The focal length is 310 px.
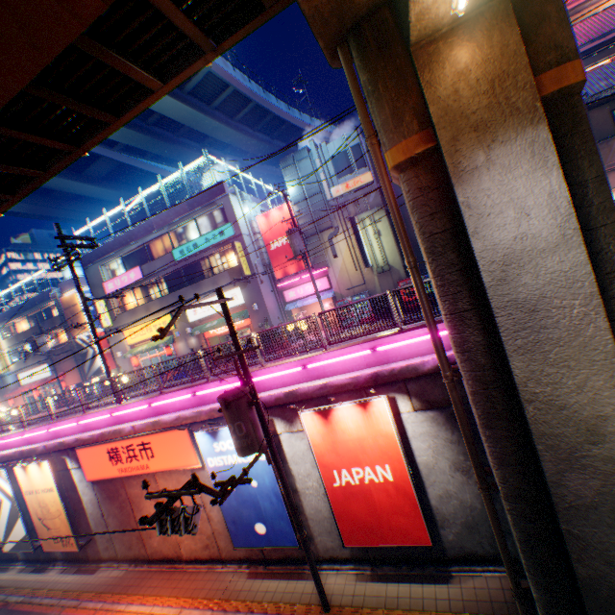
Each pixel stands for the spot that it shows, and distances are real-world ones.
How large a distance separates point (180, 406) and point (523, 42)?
45.7ft

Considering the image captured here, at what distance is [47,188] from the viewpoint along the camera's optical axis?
37.9 meters

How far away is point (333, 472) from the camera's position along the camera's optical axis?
9227 mm

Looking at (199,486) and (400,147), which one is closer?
(199,486)

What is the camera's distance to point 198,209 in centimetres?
2295

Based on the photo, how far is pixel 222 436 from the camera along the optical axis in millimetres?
10430

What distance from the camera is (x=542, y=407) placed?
17.8ft

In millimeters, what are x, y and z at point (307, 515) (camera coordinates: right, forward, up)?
(16, 10516, -7114)

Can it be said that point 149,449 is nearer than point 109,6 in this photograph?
No

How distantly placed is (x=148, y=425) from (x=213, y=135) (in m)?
32.0

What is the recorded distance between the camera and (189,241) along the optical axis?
23469mm

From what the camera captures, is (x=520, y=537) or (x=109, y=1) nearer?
(x=109, y=1)

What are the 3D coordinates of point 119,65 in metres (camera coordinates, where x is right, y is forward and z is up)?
(-4.30, 7.03, 5.53)

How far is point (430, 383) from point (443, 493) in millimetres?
3320

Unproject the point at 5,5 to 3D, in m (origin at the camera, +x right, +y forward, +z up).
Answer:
(-4.06, 4.13, 4.06)

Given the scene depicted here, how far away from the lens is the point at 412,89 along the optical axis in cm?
570

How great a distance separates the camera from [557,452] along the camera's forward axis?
543cm

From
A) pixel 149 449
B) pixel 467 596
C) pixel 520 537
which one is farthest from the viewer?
pixel 149 449

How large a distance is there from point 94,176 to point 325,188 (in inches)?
1306

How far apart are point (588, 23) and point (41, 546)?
39.5m

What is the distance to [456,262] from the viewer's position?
5.90 m

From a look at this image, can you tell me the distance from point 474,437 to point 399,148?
7625 mm

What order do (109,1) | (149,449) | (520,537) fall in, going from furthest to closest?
(149,449), (520,537), (109,1)
